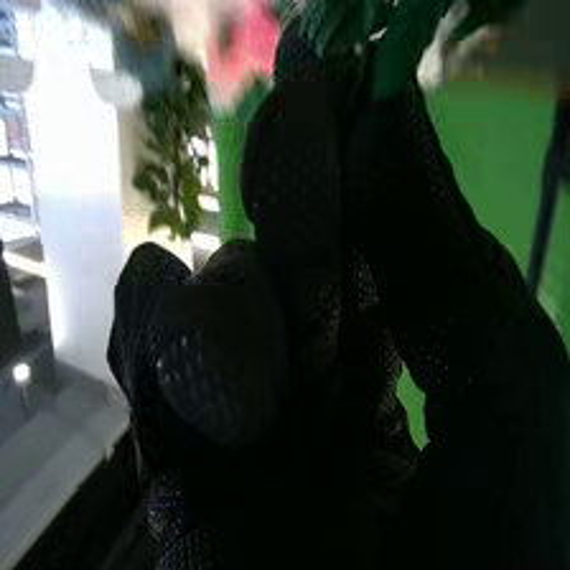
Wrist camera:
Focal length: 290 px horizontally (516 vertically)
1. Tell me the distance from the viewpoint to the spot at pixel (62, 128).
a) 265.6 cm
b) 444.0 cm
a
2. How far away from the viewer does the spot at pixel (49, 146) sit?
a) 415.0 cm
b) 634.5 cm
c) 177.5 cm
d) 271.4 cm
d
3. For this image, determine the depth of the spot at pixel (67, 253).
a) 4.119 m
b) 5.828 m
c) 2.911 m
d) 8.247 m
c
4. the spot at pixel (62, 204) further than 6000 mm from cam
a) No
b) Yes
a
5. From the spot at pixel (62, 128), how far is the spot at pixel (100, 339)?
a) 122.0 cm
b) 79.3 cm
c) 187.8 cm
a
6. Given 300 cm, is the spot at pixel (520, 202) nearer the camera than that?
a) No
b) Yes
b
